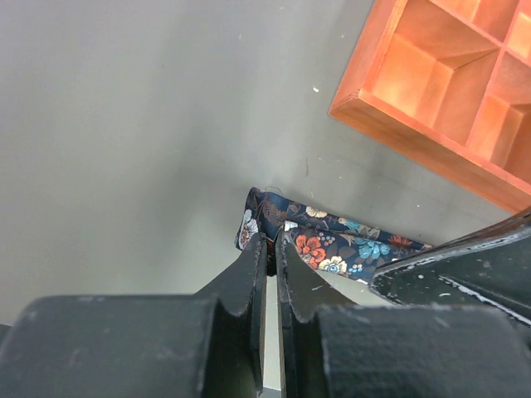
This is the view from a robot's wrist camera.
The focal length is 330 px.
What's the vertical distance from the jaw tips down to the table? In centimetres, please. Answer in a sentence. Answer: The drop is 9.1 cm.
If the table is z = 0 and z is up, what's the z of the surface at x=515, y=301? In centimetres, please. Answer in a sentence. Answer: It's 13.0 cm up.
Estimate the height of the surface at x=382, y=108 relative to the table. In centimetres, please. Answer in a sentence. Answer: It's 4.9 cm up.
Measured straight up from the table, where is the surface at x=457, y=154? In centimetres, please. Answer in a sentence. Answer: It's 4.7 cm up.
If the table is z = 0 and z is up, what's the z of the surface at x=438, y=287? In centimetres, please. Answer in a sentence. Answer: It's 10.7 cm up.
